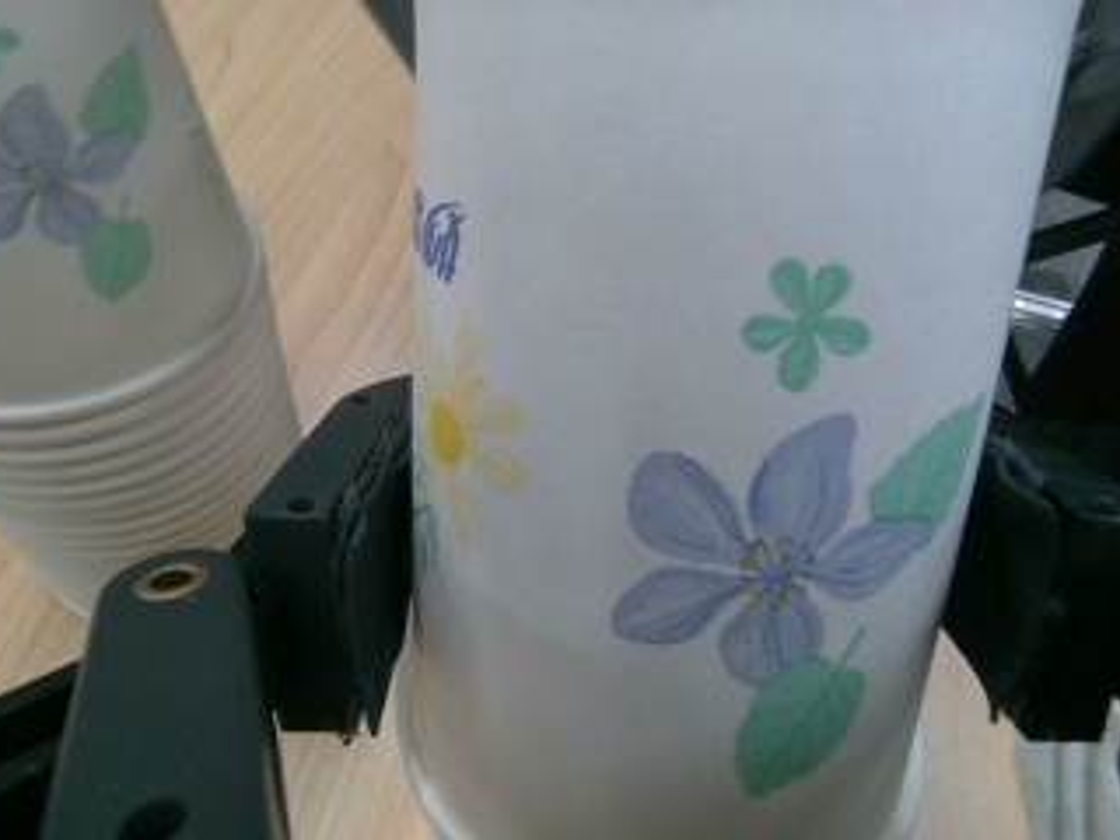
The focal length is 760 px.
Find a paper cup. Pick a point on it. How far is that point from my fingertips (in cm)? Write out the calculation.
Where the fingertips would meet: pixel (648, 433), depth ≈ 11.2 cm
Paper cup: pixel (726, 180), depth ≈ 5.4 cm
Ahead = object depth − fingertip depth = 5.4 − 11.2 = -5.8 cm
Right of the fingertips ≈ 0.0 cm
Down from the fingertips ≈ -1.9 cm
Distance = √(ahead² + right² + down²) = √((-5.8)² + 0.0² + (-1.9)²) = 6.1 cm
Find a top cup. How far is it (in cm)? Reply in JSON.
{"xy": [47, 267], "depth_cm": 10.9}
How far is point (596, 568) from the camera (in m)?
0.066
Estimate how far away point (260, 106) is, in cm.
33.5
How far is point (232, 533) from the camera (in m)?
0.179
